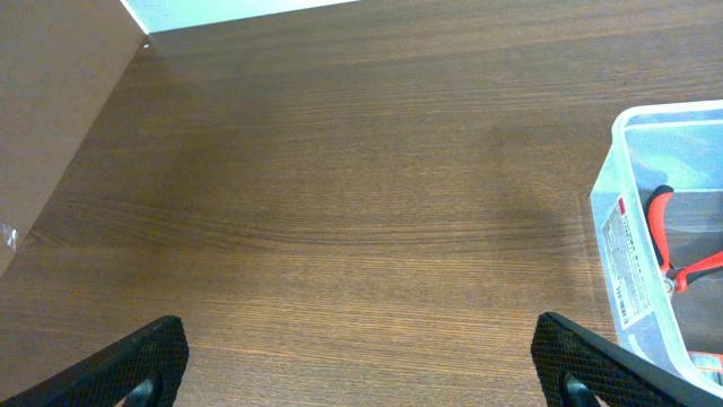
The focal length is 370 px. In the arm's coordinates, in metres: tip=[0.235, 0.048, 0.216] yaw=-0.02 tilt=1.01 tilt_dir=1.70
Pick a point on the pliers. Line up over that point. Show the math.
Pliers: at (684, 276)
Going straight down, the gripper lands at: (425, 393)
Gap right in the picture ~ 0.202 m
Gap up in the picture ~ 0.077 m
Picture right, in the arm's axes = (cos(yaw), sin(yaw)) = (cos(-0.02), sin(-0.02)) = (1.000, -0.020)
Picture up, in the arm's axes = (-sin(yaw), cos(yaw)) = (0.020, 1.000)
Move = gap right * picture right + gap up * picture up = 0.202 * (1.000, -0.020) + 0.077 * (0.020, 1.000) = (0.204, 0.073) m
Goal = tip + move = (0.235, 0.048) + (0.204, 0.073) = (0.439, 0.121) m
Distance to move = sqrt(0.204**2 + 0.073**2) = 0.217 m
Lined up before the move (within 0.02 m)? 0.217 >= 0.02, so no
